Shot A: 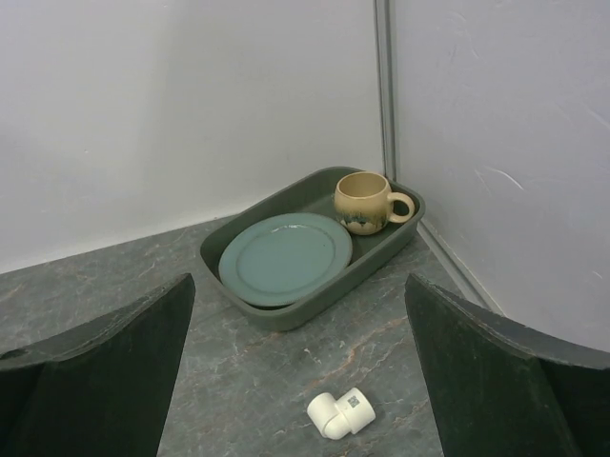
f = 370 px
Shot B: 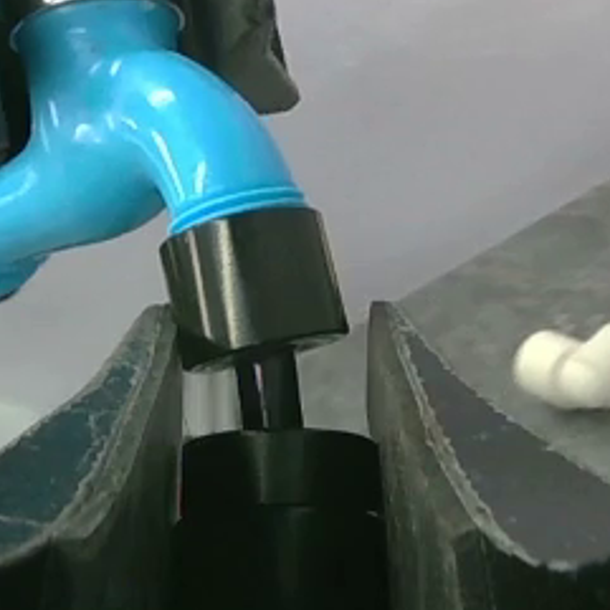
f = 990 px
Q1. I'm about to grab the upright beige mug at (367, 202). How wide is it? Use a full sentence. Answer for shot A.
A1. Side to side, the width of the upright beige mug at (367, 202) is about 9.8 cm.

